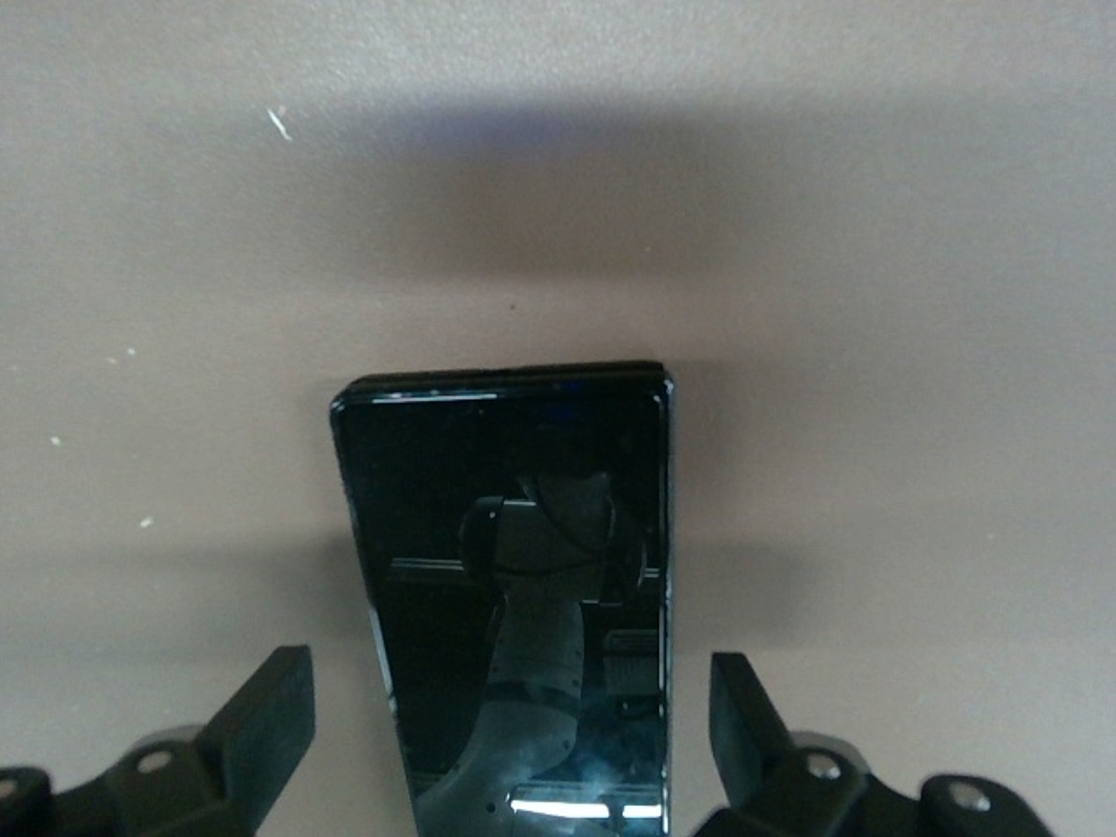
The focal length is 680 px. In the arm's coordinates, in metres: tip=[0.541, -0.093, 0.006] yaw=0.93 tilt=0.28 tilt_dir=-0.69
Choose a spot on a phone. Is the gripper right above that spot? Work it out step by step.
Phone: pixel (506, 576)
Where the gripper would land: (518, 666)
Gap right in the picture ≈ -0.003 m
Gap up in the picture ≈ 0.027 m
Picture right, in the arm's axes = (cos(yaw), sin(yaw)) = (cos(0.93), sin(0.93)) = (0.598, 0.802)
Picture up, in the arm's axes = (-sin(yaw), cos(yaw)) = (-0.802, 0.598)
Move = gap right × picture right + gap up × picture up = -0.003 × (0.598, 0.802) + 0.027 × (-0.802, 0.598) = (-0.023, 0.014) m
Target = tip + move = (0.541, -0.093) + (-0.023, 0.014) = (0.518, -0.079) m
Distance to move = √((-0.023)² + 0.014²) = 0.027 m
Lined up (within 0.02 m)? 0.027 ≥ 0.02, so no
